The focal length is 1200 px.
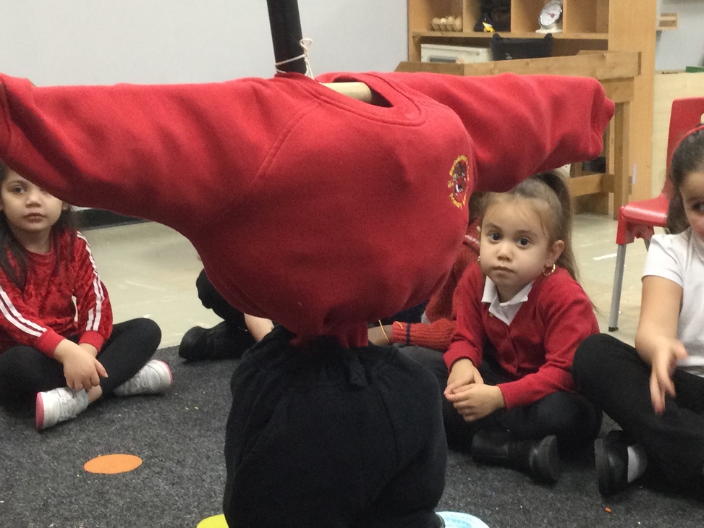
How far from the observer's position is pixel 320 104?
105cm

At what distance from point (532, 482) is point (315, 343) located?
104cm

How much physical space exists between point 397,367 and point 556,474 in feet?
3.17

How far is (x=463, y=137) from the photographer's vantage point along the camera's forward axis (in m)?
1.14

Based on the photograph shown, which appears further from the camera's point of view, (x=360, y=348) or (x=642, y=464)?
(x=642, y=464)

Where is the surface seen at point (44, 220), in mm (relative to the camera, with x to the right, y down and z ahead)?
(-643, -90, 2567)

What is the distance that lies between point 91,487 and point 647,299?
1.02 m

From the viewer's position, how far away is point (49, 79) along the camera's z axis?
14.5 ft

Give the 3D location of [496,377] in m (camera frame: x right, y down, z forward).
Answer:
(0.28, 0.22, 2.29)

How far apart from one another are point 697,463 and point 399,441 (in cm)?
95

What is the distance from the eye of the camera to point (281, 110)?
103cm

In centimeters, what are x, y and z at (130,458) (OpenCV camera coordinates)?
(-41, 36, 224)

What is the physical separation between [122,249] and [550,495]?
255cm

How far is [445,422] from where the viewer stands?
223cm

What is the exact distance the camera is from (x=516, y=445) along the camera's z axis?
2138mm

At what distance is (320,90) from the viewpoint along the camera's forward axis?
41.9 inches

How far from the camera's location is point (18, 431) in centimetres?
241

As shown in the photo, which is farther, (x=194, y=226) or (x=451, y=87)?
(x=451, y=87)

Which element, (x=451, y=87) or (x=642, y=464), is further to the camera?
(x=642, y=464)

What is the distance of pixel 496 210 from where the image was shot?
7.15 feet

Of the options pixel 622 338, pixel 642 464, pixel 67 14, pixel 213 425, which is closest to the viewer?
pixel 642 464

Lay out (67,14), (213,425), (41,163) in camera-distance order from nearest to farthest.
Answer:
(41,163) → (213,425) → (67,14)

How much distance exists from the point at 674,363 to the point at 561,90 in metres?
0.83
